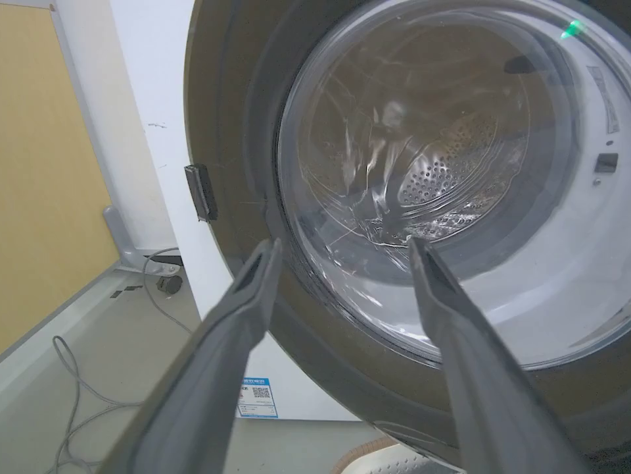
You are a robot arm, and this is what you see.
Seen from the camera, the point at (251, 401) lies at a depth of 22 inches.
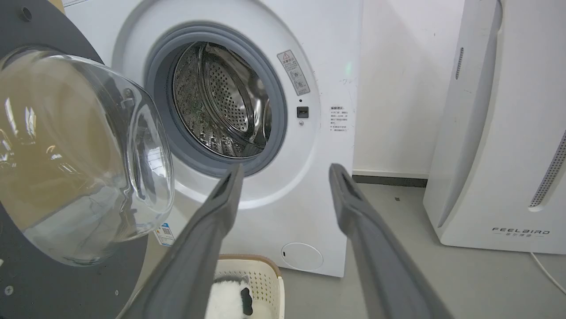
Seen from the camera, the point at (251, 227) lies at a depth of 22 inches.
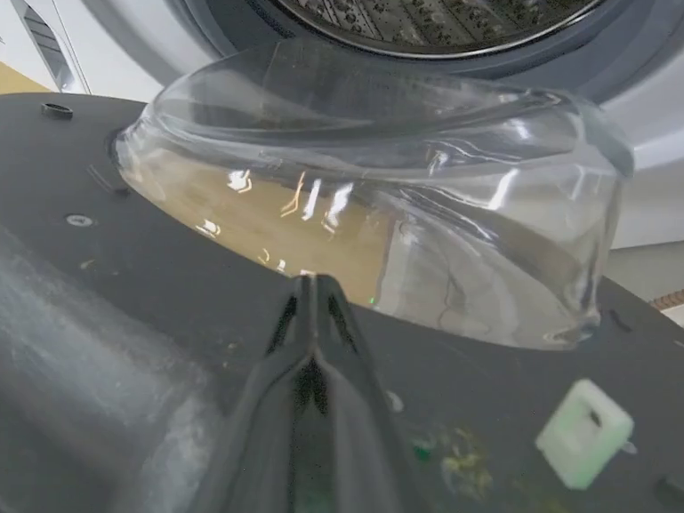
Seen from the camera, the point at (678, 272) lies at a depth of 21 inches.
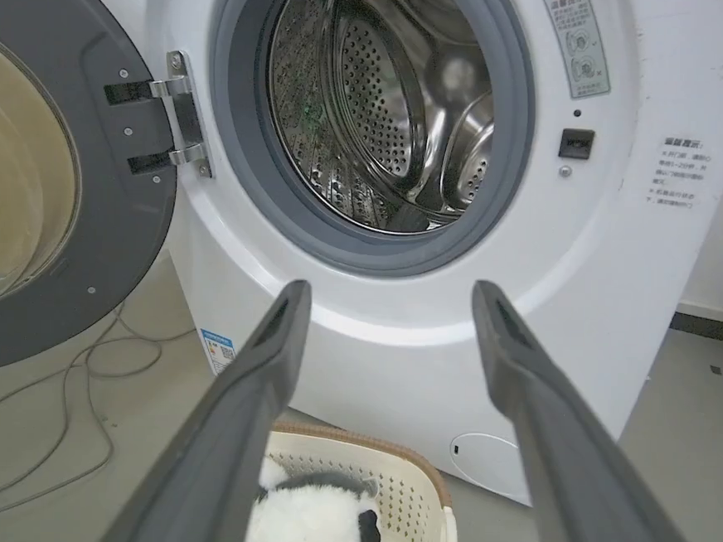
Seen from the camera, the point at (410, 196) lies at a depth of 32 inches.
